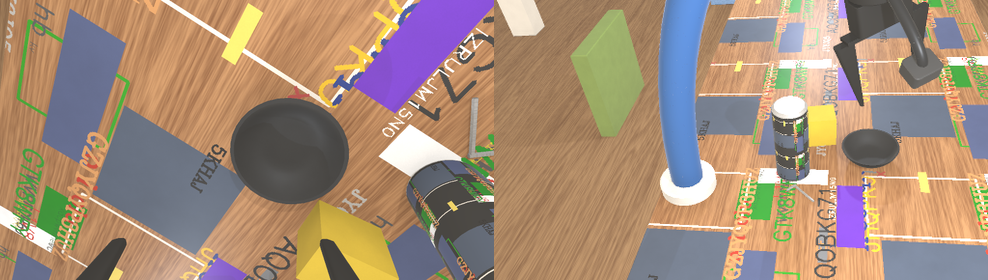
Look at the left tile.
d(the bowl at (289, 151), the spot at pixel (232, 245)) ... 0.131 m
straight-line distance the spot at pixel (419, 46) to the hex key at (474, 132) ... 0.075 m
closer: the can at (456, 216) or the block at (350, 241) ... The can
which nearer the hex key at (474, 132) or the spot at pixel (464, 234) ... The spot at pixel (464, 234)
